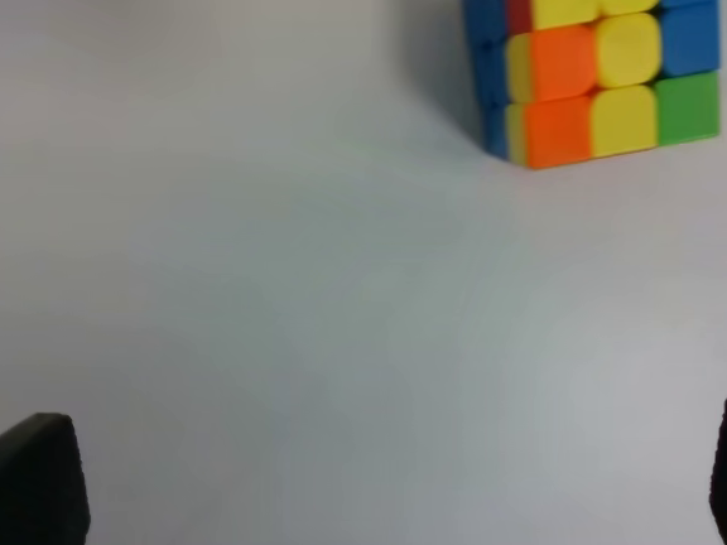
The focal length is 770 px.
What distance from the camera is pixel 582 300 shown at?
0.960 feet

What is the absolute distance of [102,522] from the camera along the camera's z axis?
28.1cm

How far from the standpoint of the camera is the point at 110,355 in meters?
0.268

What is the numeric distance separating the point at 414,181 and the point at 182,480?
0.451ft

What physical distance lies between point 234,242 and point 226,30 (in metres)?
0.069

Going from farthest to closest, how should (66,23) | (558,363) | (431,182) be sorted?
(558,363), (431,182), (66,23)

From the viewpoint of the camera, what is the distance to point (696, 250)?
11.63 inches

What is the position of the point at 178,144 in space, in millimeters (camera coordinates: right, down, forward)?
(-61, -42, 257)

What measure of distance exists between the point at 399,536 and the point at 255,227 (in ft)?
0.442

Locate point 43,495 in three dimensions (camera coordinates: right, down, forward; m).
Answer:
(-0.044, 0.031, 0.108)

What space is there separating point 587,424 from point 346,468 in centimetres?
9.7

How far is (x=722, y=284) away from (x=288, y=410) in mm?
175

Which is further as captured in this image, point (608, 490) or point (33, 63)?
point (608, 490)

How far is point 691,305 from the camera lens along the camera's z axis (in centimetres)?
30.0

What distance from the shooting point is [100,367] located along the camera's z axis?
269 millimetres

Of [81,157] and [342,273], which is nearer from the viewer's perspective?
[81,157]

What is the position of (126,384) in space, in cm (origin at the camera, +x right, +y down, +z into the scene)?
(-8.3, 3.9, 27.2)

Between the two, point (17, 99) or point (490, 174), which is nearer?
point (17, 99)

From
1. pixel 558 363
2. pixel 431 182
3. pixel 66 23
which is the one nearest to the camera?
pixel 66 23

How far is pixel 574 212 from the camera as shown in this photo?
0.284 metres

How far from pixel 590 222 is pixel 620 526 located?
129mm

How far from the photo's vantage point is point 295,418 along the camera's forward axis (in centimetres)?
28.4

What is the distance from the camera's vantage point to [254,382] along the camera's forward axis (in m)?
0.279
